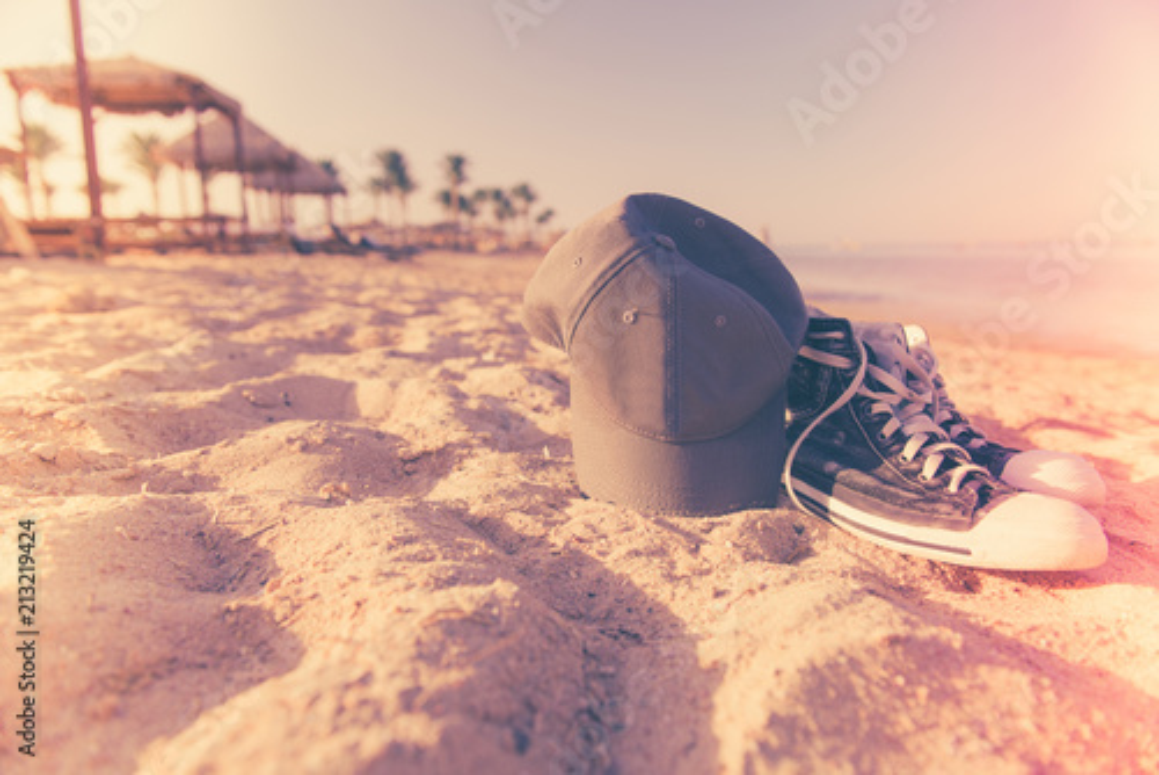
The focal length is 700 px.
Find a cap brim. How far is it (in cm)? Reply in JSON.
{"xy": [680, 462], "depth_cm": 51.5}
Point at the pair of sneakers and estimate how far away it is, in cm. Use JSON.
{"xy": [926, 460], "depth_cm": 50.6}
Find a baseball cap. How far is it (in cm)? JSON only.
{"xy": [671, 356], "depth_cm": 48.6}
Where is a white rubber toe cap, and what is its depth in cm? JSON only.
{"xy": [1037, 537], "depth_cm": 44.2}
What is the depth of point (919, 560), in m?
0.485
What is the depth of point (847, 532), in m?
0.521
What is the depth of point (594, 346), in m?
0.495
